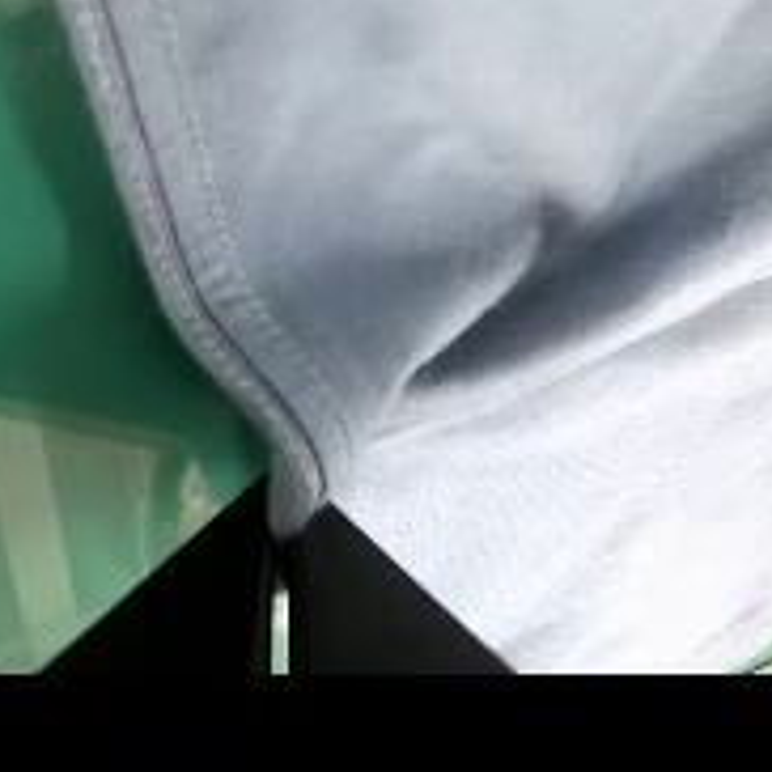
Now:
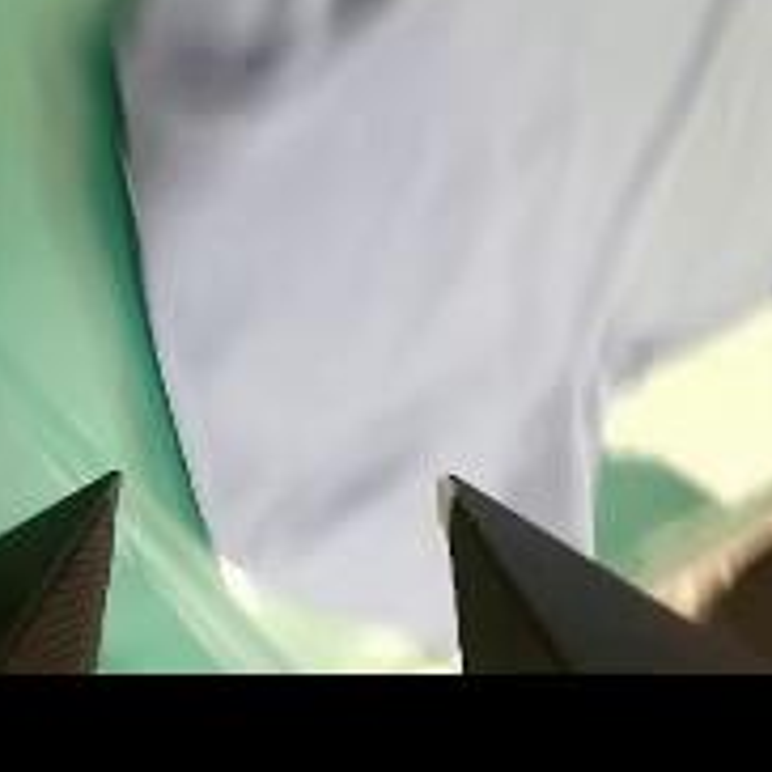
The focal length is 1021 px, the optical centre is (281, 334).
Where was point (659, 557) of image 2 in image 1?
out of view
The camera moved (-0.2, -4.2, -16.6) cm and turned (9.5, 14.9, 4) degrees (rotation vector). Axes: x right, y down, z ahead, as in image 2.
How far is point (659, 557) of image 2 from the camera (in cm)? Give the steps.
In image 1: out of view, so can't triangulate
Estimated depth ~ 62.6 cm
